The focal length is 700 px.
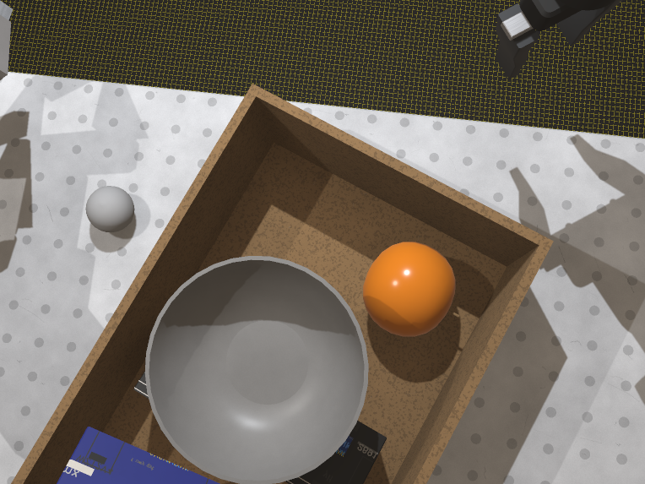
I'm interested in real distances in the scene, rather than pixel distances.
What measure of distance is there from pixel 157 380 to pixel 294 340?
0.107 metres

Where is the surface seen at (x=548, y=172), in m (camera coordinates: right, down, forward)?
(0.209, -0.064, 0.651)

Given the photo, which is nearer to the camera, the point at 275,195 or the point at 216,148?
the point at 216,148

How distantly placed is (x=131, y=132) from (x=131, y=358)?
0.222 meters

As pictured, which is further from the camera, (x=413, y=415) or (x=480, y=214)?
(x=413, y=415)

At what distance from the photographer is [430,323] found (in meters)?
0.570

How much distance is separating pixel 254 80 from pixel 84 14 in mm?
459

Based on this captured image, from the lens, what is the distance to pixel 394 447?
24.17 inches

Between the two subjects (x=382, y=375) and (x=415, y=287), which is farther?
(x=382, y=375)

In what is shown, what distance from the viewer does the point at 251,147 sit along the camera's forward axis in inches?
23.93

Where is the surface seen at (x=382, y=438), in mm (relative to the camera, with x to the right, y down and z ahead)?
(47, 153, 546)

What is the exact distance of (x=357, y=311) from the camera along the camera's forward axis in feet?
2.085

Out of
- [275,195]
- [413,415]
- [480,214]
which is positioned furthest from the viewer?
[275,195]

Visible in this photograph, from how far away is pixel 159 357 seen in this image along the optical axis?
518mm

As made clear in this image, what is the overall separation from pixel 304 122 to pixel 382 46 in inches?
46.46

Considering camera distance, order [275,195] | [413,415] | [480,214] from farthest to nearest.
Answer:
[275,195] → [413,415] → [480,214]

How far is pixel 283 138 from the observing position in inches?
24.86

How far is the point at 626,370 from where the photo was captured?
617 millimetres

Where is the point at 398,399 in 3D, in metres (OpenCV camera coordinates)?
(0.067, 0.138, 0.621)

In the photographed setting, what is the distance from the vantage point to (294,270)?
51.1 cm

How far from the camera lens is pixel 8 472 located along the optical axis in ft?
2.069

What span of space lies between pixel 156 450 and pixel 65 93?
1.161ft

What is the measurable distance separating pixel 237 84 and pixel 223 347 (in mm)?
1208
